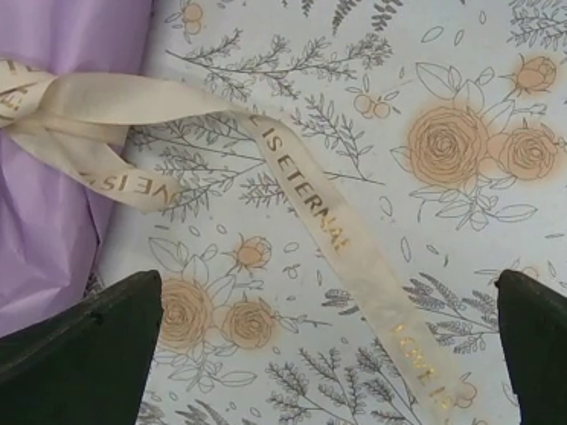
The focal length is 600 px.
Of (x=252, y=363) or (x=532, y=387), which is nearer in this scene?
(x=532, y=387)

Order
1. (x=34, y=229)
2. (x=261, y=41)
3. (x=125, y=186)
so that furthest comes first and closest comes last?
(x=261, y=41)
(x=34, y=229)
(x=125, y=186)

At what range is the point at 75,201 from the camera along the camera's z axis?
294mm

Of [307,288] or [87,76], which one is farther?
[307,288]

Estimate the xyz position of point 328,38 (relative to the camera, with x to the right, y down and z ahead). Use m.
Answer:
(0.024, -0.090, 0.310)

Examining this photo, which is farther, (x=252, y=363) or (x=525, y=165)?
(x=252, y=363)

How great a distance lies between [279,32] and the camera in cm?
31.6

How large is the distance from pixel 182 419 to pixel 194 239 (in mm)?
101

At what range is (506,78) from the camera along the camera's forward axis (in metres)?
0.292

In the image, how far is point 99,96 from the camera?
0.940 ft

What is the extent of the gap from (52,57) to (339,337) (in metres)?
0.196

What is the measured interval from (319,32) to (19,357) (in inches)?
9.97

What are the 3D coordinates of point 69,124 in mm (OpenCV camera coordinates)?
(-99, -41, 285)

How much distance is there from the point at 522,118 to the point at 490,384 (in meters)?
0.137

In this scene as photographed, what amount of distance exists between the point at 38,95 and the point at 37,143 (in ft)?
0.087

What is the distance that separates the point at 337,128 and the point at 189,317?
0.430ft

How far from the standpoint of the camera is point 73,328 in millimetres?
107

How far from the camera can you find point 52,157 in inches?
11.00

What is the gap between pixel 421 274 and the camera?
306 mm

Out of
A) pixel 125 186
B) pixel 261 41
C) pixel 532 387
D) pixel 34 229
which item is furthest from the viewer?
pixel 261 41

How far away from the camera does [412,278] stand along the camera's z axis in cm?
30.7

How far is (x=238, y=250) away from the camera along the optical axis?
1.071 feet

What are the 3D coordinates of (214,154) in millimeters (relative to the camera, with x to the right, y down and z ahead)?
(-37, -31, 327)
